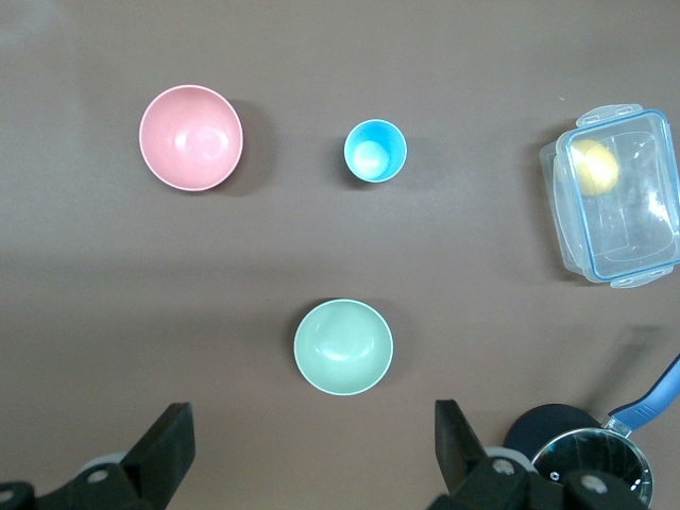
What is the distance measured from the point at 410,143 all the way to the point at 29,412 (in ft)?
2.29

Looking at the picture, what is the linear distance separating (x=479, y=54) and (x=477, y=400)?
50.4cm

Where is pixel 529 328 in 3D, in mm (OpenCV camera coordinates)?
(279, 108, 612)

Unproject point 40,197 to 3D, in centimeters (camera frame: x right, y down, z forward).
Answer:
(-43.8, -8.7, 59.1)

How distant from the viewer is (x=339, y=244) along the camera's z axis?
600 millimetres

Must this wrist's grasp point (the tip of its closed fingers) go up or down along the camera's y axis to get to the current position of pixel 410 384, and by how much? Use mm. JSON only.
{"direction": "down", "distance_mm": 133}

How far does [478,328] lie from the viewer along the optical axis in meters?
0.61

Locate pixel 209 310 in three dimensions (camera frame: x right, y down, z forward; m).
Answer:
(-0.197, 0.080, 0.608)

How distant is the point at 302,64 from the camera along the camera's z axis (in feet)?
1.89

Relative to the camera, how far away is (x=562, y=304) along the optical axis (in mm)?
608

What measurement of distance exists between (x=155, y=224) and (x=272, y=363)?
0.27 m

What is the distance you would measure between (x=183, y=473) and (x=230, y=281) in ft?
1.58

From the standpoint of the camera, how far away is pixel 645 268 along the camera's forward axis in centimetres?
54.5

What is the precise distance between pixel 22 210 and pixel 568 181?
2.500 ft

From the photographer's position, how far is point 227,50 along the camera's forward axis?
0.57m

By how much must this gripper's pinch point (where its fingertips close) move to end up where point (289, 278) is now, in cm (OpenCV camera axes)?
(-6.7, -2.7, 44.1)

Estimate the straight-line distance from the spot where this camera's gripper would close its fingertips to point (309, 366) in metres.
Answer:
0.43

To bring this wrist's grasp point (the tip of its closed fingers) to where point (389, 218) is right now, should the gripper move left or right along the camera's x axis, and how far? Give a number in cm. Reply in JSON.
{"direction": "right", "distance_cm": 7.8}

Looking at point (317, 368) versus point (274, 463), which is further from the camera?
point (274, 463)

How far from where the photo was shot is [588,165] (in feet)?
1.77

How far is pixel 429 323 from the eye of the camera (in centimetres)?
61.2

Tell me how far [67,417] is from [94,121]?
44.4cm

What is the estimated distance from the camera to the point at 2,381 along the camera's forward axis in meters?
0.61

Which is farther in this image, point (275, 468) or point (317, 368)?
point (275, 468)
